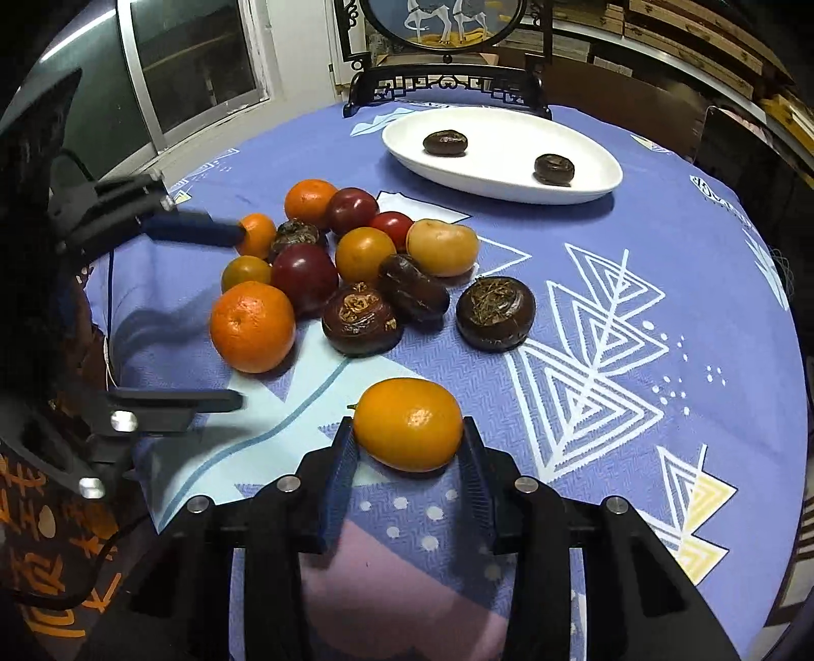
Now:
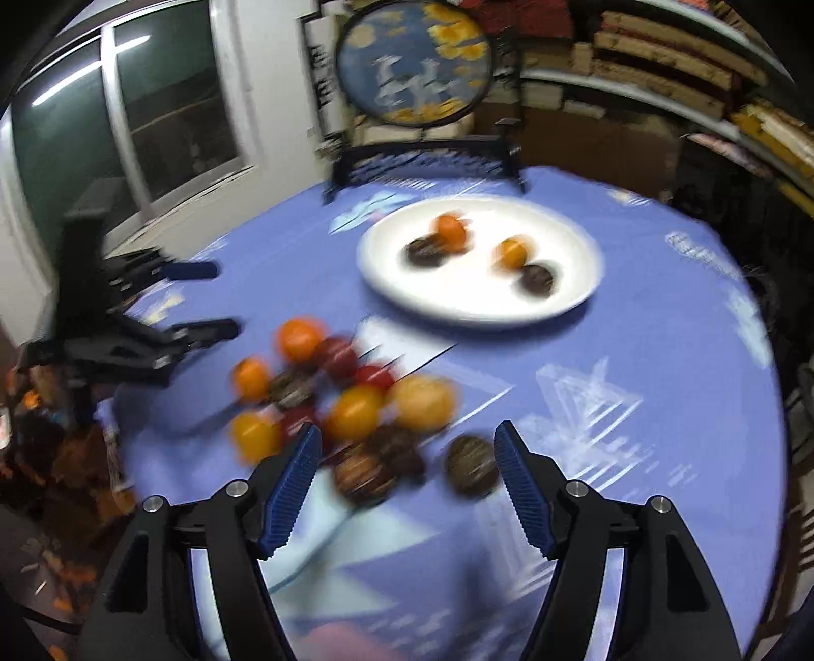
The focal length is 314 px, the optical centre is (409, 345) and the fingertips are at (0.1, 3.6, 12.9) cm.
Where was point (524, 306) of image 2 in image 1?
[546, 188]
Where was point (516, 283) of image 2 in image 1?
[538, 173]
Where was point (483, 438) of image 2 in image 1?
[508, 278]
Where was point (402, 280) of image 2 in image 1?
[422, 157]
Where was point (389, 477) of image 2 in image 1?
[399, 314]
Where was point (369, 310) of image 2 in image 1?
[387, 187]
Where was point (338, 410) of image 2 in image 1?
[347, 243]
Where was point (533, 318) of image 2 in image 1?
[554, 199]
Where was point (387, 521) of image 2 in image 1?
[392, 369]
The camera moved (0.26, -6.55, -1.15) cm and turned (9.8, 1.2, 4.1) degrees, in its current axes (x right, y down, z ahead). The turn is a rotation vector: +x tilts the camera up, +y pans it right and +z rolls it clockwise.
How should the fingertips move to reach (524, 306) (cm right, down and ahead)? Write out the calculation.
In image 1: (546, 188)
Lens distortion: too large to triangulate
Depth ≈ 27.6 cm
Right of the camera ≈ 10.7 cm
Down from the camera ≈ -3.6 cm
Offset = (right, down, depth) - fingertips = (10.7, -3.6, 27.6) - (0.1, 3.6, 12.9) = (10.6, -7.2, 14.7) cm
If I closed now, would that point be between the fingertips? no
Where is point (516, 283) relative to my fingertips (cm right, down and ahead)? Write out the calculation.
In image 1: (538, 173)
Lens distortion: too large to triangulate
Depth ≈ 30.2 cm
Right of the camera ≈ 10.8 cm
Down from the camera ≈ -6.3 cm
Offset = (right, down, depth) - fingertips = (10.8, -6.3, 30.2) - (0.1, 3.6, 12.9) = (10.7, -9.9, 17.3) cm
If I closed now, would that point be between the fingertips? no
